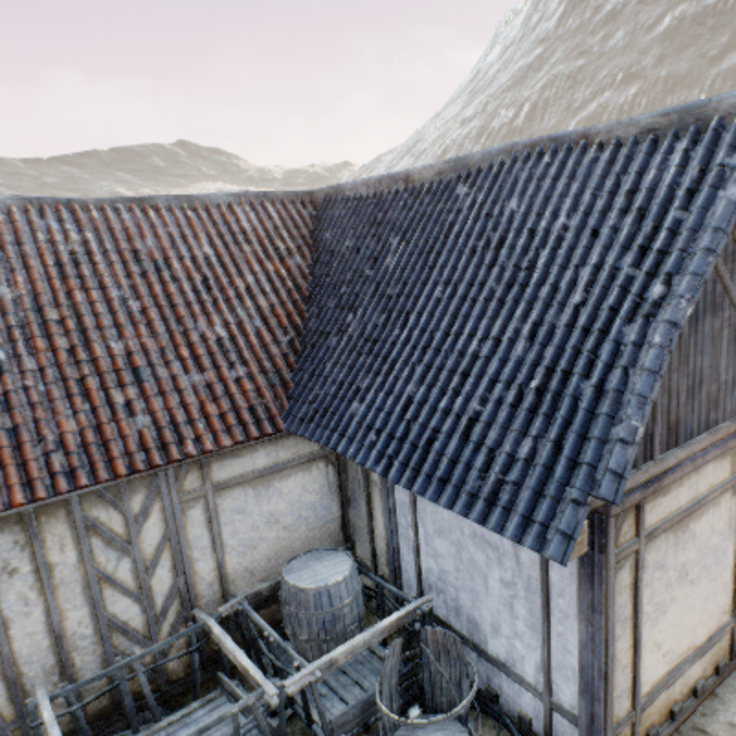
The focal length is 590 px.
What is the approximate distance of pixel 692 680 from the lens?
19.8 feet

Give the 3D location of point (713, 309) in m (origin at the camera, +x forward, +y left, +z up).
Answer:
(5.24, -3.19, 0.54)

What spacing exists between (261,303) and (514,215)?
3.95 meters

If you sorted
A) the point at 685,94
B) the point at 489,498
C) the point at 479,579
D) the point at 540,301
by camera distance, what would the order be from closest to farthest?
the point at 489,498 < the point at 540,301 < the point at 479,579 < the point at 685,94

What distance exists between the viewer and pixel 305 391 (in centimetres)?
743

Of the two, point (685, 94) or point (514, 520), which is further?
point (685, 94)

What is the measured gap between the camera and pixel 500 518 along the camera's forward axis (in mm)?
4401

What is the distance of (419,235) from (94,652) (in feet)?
19.9

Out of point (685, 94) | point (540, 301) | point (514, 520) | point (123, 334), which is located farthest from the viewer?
point (685, 94)

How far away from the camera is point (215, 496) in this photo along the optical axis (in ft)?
23.6

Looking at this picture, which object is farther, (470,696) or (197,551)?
(197,551)

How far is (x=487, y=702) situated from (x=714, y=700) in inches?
98.1

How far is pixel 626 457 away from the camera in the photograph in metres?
3.91

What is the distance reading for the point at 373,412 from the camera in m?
6.23

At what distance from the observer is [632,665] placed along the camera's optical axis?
524 centimetres

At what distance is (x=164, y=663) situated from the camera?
6.69 metres

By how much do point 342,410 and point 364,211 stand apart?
3531 mm

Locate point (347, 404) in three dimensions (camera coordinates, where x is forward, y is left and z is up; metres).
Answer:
(6.68, 0.21, -0.42)

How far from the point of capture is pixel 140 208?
352 inches

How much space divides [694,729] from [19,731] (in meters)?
7.06

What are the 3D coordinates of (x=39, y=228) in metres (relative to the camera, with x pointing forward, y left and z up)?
(8.03, 4.28, 1.82)

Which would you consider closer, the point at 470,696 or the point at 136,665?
the point at 470,696

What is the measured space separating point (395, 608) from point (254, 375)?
3.62m
